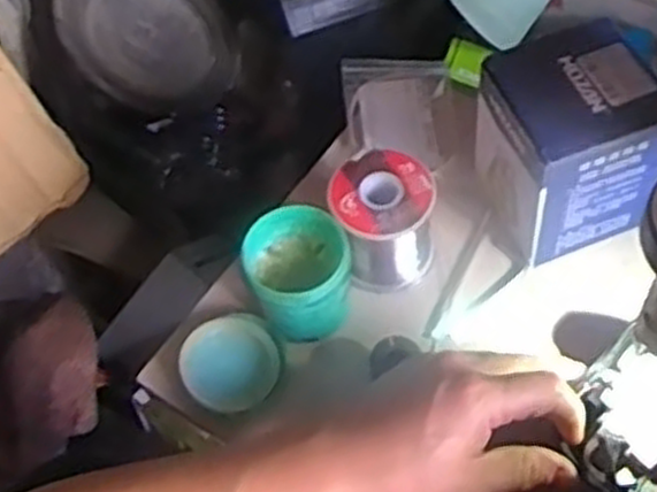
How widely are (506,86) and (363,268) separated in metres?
0.151

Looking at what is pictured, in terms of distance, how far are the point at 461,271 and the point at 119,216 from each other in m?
0.559

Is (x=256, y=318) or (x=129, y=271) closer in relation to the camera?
(x=256, y=318)

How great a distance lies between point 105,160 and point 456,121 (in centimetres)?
53.2

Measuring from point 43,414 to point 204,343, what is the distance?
1.131 feet

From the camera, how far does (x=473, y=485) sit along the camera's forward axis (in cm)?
44.7

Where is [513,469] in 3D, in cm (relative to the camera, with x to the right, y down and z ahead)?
(9.5, 11.5, 45.7)

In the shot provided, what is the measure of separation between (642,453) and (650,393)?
0.120 ft

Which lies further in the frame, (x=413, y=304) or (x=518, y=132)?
(x=413, y=304)

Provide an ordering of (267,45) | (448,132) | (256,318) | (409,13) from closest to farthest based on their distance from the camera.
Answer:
(256,318), (448,132), (409,13), (267,45)

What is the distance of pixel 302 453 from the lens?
450 millimetres

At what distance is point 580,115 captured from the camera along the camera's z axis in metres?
0.483

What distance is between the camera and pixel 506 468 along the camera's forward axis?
1.493ft

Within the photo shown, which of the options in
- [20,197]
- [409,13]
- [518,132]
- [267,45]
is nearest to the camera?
[518,132]

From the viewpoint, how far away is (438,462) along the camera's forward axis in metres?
0.436

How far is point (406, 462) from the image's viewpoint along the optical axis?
0.437 meters

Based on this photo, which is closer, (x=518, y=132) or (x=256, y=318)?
(x=518, y=132)

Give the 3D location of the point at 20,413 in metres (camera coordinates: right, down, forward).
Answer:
(-0.280, 0.152, 0.822)

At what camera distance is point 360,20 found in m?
0.950

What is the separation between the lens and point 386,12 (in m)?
0.953

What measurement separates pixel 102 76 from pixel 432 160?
1.405 ft

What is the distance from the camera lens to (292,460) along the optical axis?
0.448 metres

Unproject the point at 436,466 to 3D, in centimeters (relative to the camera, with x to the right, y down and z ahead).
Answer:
(5.3, 10.8, 43.6)
